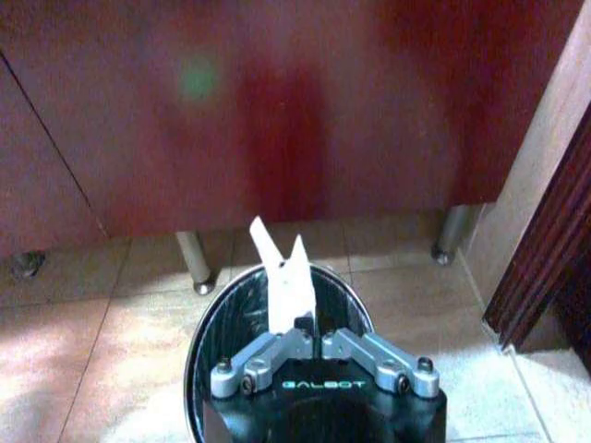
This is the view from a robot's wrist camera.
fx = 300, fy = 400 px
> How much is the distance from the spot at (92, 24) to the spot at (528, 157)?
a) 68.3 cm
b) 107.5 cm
a
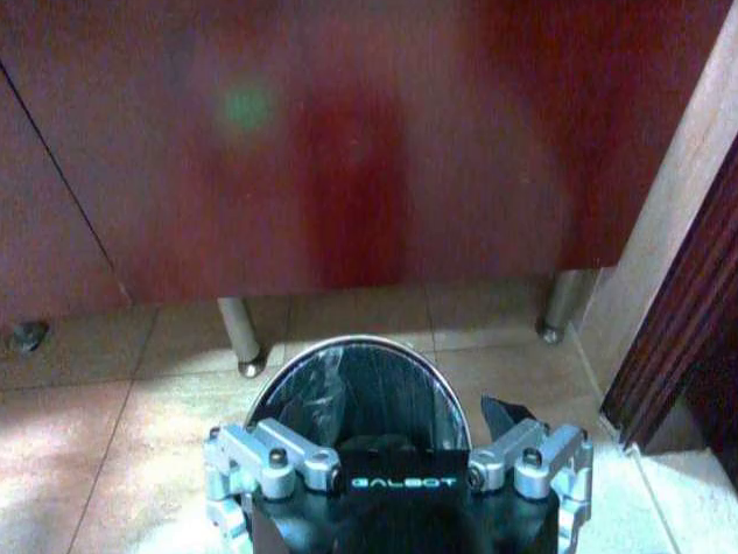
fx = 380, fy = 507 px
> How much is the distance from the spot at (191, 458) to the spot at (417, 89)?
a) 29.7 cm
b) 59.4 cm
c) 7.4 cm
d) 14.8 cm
b
